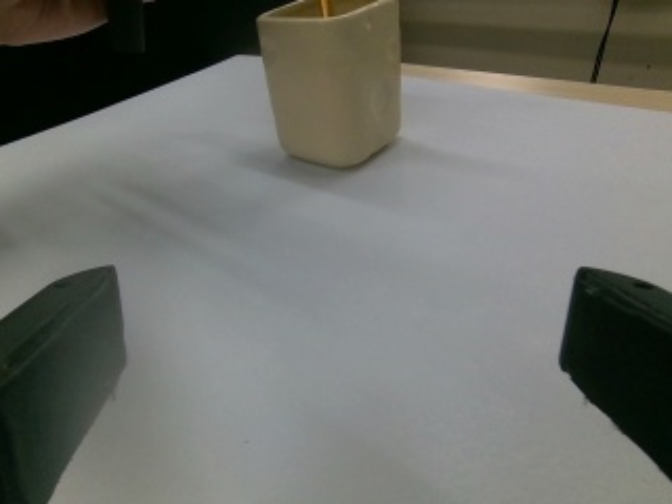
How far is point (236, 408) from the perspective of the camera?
195 millimetres

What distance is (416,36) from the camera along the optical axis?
5.078ft

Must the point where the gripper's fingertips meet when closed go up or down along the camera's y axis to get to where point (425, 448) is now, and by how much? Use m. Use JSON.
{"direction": "down", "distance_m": 0.068}

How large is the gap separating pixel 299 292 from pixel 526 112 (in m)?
0.275

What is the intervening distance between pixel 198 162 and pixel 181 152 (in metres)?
0.034

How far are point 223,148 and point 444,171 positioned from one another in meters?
0.203

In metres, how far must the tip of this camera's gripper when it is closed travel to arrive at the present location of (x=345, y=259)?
0.156

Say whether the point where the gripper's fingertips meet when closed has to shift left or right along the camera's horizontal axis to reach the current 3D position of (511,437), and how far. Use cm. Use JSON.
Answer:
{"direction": "right", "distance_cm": 6.5}

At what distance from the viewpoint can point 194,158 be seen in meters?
0.406

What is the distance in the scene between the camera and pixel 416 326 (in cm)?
22.3

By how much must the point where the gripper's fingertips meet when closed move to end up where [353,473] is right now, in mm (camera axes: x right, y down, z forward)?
(7, 76, 56)

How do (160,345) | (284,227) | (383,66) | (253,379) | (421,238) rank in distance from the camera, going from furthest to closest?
(383,66) > (284,227) > (421,238) > (160,345) > (253,379)

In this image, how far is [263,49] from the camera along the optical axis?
32.5cm

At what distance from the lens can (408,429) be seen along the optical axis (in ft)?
0.593

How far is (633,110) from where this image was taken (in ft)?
1.243

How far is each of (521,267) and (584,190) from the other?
3.58 inches

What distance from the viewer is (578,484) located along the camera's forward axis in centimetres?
16.0

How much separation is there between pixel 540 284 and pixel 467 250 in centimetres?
4.3

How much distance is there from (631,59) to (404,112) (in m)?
1.173

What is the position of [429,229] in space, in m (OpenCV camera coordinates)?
(0.056, -0.013, 0.282)

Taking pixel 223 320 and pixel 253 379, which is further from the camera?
pixel 223 320

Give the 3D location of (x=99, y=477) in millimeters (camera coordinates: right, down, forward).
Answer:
(-95, 91, 175)

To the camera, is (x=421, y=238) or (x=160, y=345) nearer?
(x=160, y=345)

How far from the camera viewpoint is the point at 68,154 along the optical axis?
0.453m

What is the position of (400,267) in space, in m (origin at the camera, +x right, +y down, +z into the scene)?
(0.035, 0.009, 0.258)

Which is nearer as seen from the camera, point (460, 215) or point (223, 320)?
point (223, 320)

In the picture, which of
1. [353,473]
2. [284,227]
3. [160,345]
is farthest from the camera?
[284,227]
